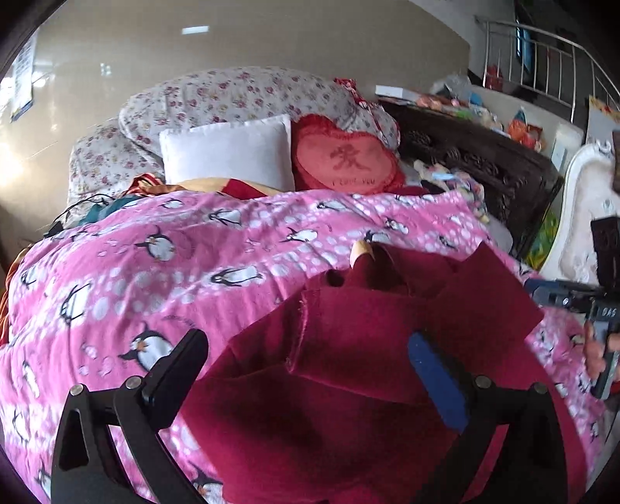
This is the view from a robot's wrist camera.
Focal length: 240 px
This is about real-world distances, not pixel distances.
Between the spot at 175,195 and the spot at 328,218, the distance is 10.8 in.
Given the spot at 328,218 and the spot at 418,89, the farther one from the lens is the spot at 418,89.
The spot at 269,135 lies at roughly 24.6 in from the camera.
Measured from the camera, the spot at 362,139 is 29.7 in away.
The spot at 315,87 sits 27.8 in from the camera.
